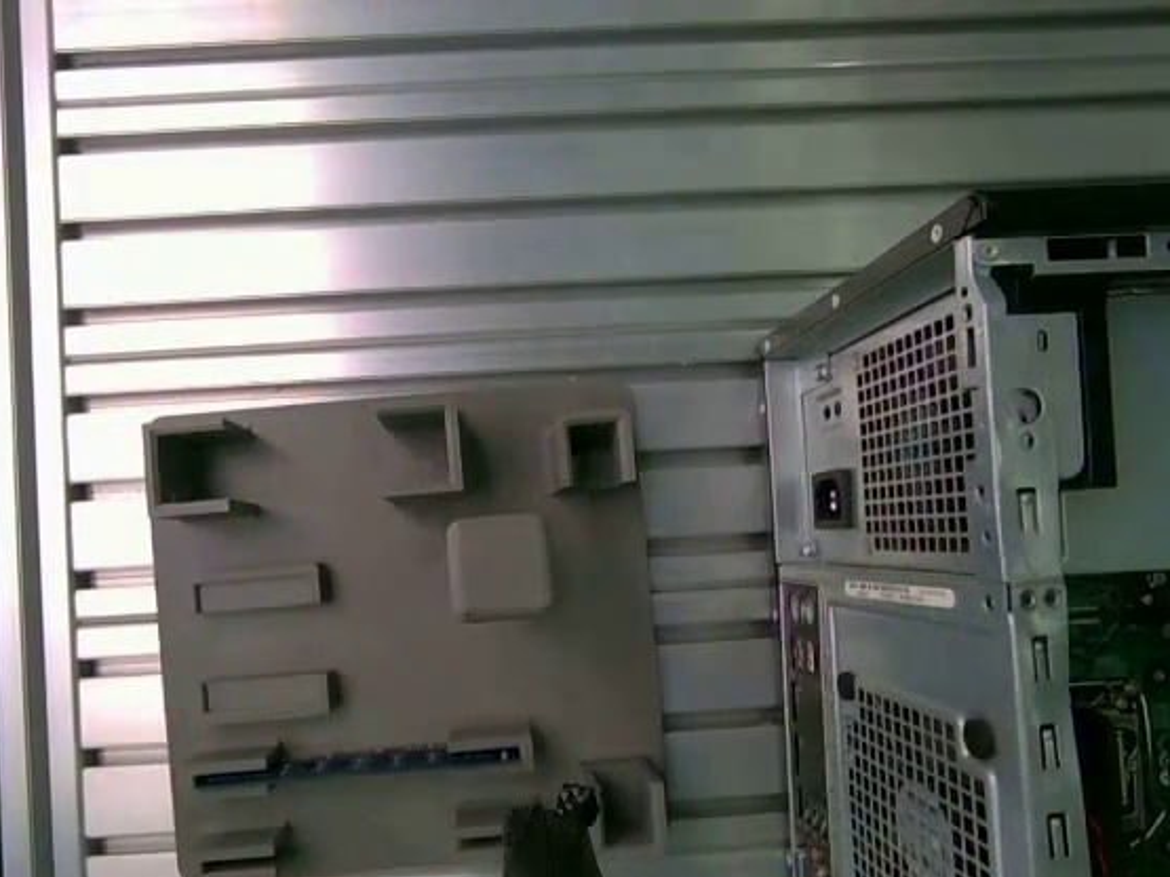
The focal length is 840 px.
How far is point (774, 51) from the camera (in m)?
0.39
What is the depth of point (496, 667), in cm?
37.0
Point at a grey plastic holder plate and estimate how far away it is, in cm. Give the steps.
Position in the image: (407, 633)
Edge pixels: (163, 653), (650, 612)
Size in pixels = √((650 - 163)² + (653 - 612)²) = 489 px
Physical size ≈ 21.6 cm
Depth = focal length · physical size / size in pixels = 840 · 21.6 / 489 = 37.1 cm
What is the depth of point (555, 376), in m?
0.38
